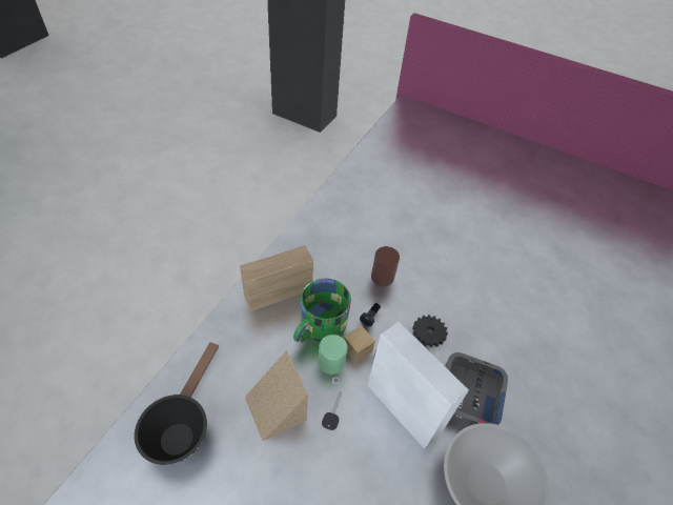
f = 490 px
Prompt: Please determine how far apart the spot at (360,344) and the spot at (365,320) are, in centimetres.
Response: approx. 5 cm

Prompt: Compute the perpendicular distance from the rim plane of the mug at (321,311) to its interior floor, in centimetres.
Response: approx. 6 cm

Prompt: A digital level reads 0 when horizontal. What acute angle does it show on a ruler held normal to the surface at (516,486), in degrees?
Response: approx. 51°

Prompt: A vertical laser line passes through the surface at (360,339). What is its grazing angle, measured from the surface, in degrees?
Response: approx. 90°

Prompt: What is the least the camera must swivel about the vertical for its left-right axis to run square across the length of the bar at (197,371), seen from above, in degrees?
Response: approx. 14°

